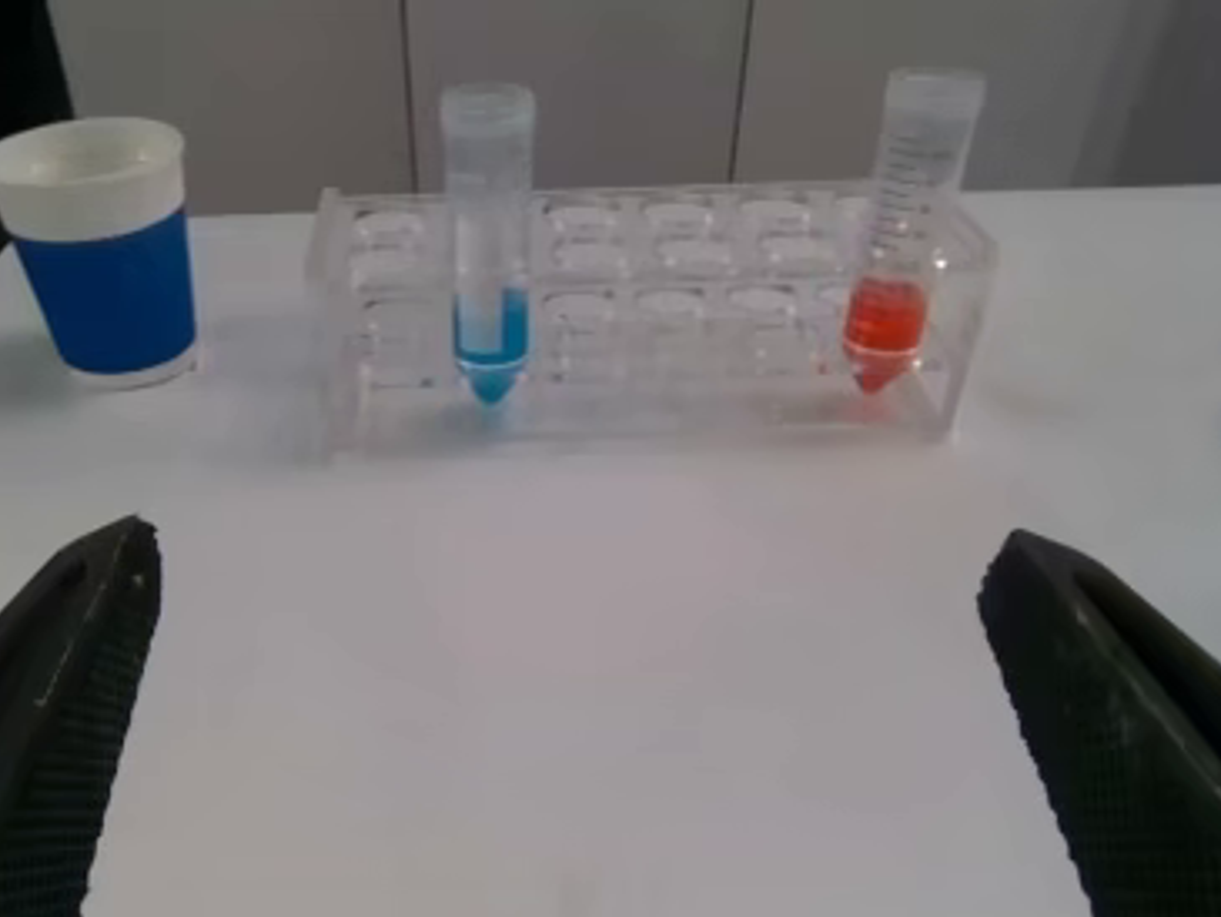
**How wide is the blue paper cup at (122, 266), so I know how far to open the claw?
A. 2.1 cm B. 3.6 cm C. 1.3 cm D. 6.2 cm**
D

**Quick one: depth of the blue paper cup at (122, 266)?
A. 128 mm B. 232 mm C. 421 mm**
C

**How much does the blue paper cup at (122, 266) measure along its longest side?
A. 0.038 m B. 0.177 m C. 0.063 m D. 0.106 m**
D

